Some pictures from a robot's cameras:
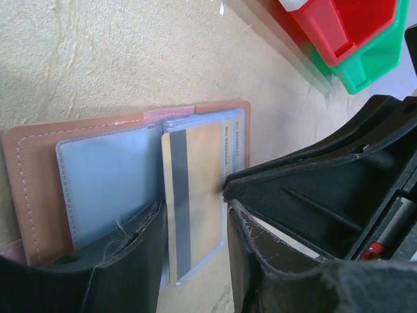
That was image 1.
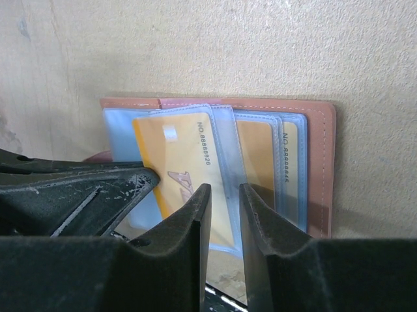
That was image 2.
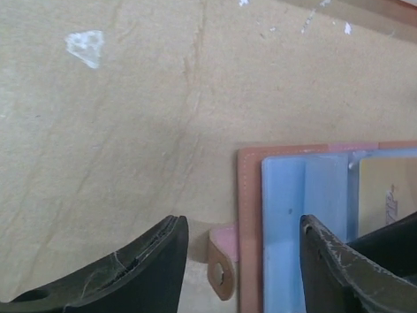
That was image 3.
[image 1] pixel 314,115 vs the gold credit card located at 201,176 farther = Pixel 314,115.
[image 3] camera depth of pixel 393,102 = 24 centimetres.
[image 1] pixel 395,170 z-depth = 15 centimetres.
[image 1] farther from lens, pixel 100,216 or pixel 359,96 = Pixel 359,96.
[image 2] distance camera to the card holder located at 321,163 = 12 centimetres.
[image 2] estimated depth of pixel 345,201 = 13 centimetres.
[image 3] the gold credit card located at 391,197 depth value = 23 centimetres.
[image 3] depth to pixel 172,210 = 20 centimetres.
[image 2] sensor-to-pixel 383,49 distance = 10 centimetres.
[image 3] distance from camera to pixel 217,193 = 20 centimetres.
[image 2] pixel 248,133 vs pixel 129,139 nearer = Pixel 248,133.
